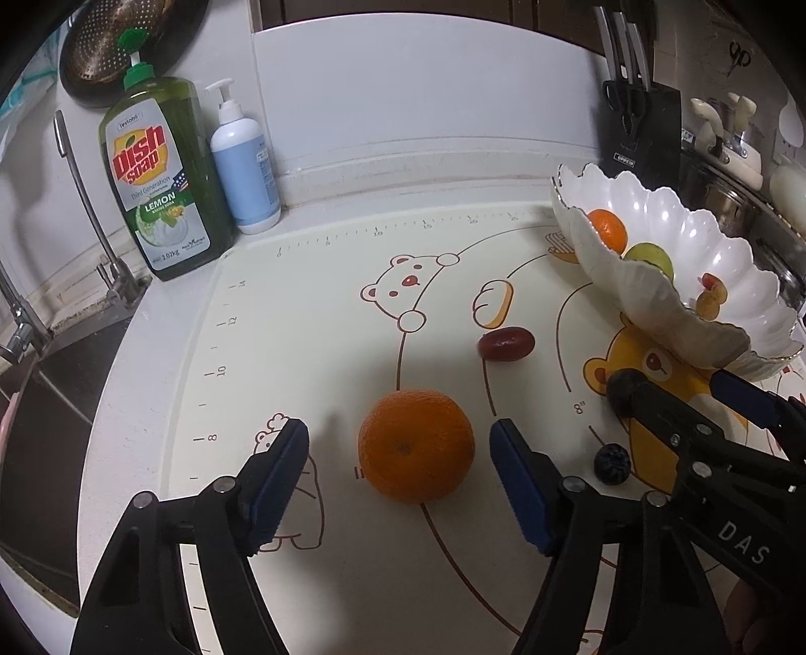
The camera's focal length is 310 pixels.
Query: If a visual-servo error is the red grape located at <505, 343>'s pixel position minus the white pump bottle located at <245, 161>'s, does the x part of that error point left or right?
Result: right
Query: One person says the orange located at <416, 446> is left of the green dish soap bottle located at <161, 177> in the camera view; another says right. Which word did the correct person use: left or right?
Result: right
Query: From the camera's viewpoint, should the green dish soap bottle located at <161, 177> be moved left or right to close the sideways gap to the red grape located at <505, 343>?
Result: right
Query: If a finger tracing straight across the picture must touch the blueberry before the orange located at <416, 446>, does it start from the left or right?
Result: right
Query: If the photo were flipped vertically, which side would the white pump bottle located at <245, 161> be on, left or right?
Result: left
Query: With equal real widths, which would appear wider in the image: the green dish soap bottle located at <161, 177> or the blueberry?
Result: the blueberry
